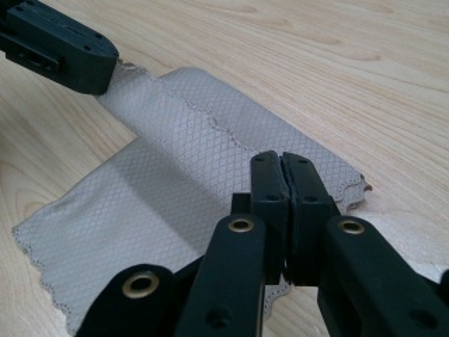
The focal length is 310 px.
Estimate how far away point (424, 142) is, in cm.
16.9
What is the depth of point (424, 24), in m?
0.23
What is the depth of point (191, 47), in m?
0.24
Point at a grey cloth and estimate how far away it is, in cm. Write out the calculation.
Location: (136, 215)
Edges: (14, 236), (276, 118)
Span in the image = √((276 - 14)² + (236 - 118)²) = 287 px
Real span ≈ 15.5 cm
Depth = focal length · real span / span in the image = 310 · 15.5 / 287 = 16.7 cm
